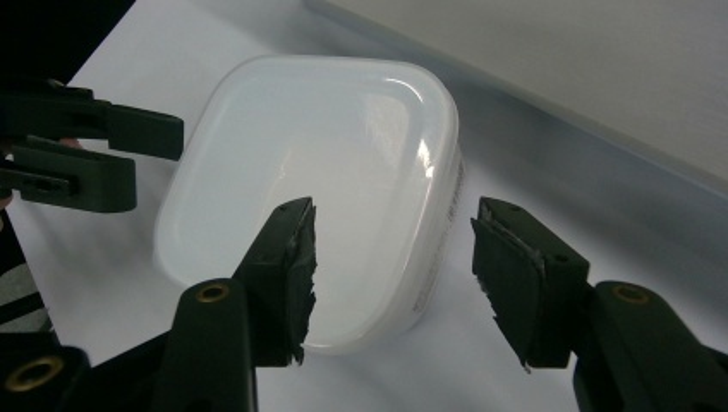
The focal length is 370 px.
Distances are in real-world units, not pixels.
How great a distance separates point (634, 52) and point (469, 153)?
81 millimetres

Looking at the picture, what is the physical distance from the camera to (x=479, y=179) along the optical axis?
0.187 m

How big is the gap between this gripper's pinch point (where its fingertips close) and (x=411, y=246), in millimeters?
16

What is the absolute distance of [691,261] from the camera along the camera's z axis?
0.474ft

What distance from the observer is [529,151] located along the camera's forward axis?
18.1cm

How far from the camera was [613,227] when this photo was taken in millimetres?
158

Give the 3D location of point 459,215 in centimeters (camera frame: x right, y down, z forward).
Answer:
(4.8, 0.4, 18.6)

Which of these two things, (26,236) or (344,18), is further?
(26,236)

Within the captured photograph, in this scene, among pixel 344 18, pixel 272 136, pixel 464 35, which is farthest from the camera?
pixel 344 18

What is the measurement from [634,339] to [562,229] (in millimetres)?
119

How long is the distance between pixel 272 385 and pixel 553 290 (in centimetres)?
17.2

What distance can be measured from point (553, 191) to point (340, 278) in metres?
0.110

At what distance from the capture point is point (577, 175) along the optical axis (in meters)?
0.170

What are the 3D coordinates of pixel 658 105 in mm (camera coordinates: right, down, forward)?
(121, -42, 151)

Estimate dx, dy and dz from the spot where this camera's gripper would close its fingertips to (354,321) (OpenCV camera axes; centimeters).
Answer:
(-1.2, 3.0, 1.0)

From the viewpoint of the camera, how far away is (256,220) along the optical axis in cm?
15.1

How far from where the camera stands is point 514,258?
0.268ft

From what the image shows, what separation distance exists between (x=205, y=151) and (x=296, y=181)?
0.056m

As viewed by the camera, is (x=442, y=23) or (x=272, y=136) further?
(x=442, y=23)

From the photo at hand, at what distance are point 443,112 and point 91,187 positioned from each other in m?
0.137

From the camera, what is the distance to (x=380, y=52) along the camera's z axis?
0.234m

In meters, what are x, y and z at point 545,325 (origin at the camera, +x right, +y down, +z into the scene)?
(0.036, 0.023, 0.073)

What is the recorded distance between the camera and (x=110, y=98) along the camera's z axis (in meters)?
0.335

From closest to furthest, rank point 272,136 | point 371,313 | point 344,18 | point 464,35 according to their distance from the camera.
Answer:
point 371,313 < point 272,136 < point 464,35 < point 344,18

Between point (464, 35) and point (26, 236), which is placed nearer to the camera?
point (464, 35)

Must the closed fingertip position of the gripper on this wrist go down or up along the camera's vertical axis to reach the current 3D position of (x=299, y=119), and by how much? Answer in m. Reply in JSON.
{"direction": "up", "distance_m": 0.045}

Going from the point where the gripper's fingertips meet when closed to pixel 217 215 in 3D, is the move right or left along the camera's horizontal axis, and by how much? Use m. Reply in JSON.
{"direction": "left", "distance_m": 0.072}
